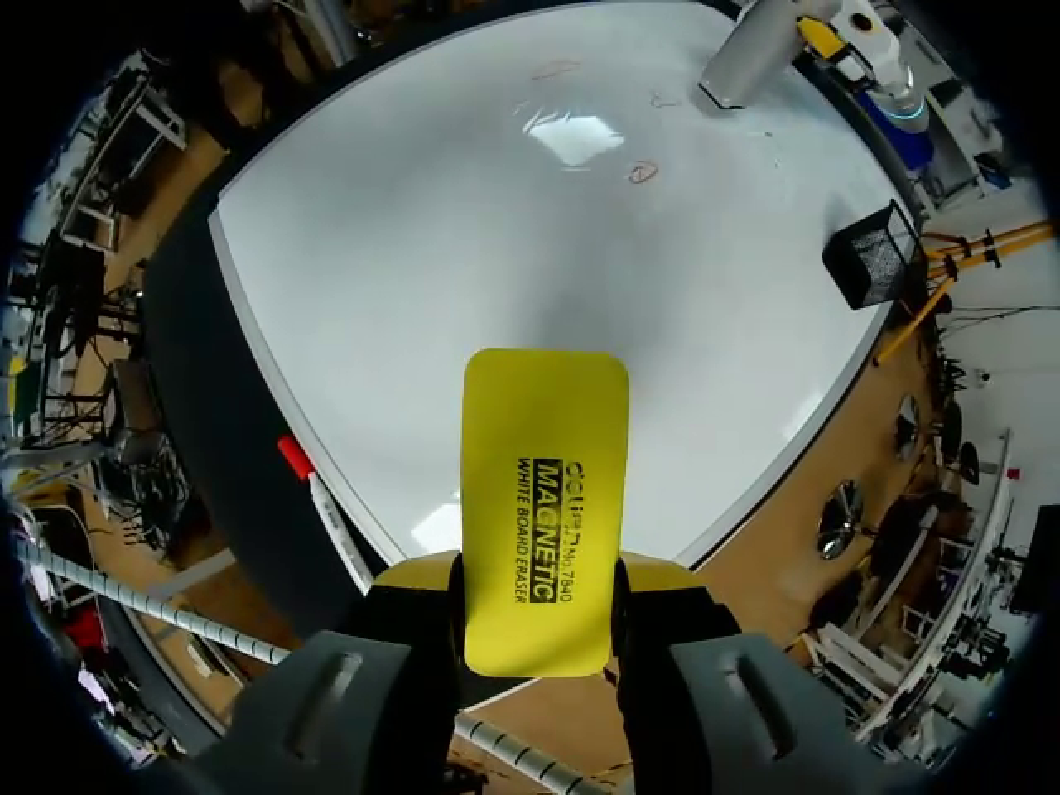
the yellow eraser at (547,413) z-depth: 9.1 cm
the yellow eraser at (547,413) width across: 4.1 cm
